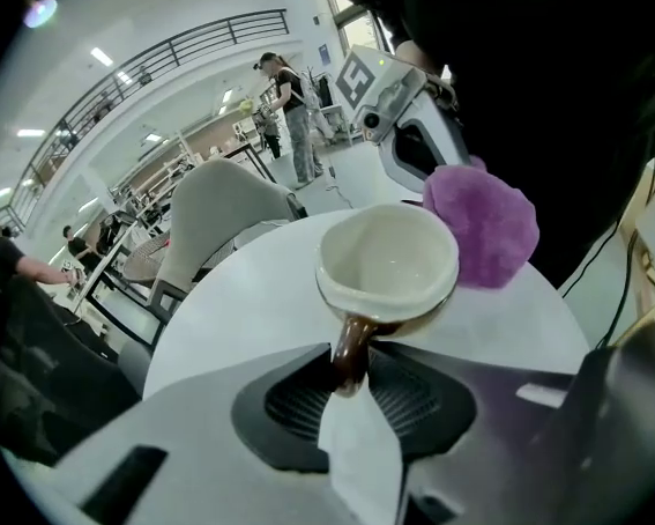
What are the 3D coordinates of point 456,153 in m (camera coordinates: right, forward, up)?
(0.100, 0.101, 0.087)

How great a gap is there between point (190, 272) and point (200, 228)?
158 millimetres

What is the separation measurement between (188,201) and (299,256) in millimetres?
554

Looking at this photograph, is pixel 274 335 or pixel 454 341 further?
pixel 274 335

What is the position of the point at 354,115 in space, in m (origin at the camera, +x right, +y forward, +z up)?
(0.027, 0.164, 0.172)

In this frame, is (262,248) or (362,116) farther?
(262,248)

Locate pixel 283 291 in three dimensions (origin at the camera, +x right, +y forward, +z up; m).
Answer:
(-0.051, 0.200, -0.034)

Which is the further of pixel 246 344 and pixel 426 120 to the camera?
pixel 246 344

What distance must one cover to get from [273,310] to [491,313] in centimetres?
21.9

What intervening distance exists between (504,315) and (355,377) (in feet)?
0.482

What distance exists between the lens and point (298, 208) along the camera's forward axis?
43.0 centimetres

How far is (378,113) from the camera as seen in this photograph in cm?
14.4

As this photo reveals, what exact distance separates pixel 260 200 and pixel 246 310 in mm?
488

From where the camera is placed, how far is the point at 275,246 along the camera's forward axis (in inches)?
10.04

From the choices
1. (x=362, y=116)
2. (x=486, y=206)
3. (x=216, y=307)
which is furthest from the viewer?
(x=216, y=307)

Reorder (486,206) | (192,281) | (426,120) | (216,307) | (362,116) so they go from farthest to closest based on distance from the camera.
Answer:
(192,281) → (216,307) → (362,116) → (426,120) → (486,206)

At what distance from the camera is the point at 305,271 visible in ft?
0.694

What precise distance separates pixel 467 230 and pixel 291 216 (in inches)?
17.61

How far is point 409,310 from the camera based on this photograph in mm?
82

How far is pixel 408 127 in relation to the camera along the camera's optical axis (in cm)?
13.9

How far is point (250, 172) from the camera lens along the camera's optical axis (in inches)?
20.46

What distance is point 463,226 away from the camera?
0.104 meters

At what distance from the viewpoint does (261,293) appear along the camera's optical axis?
8.15 inches
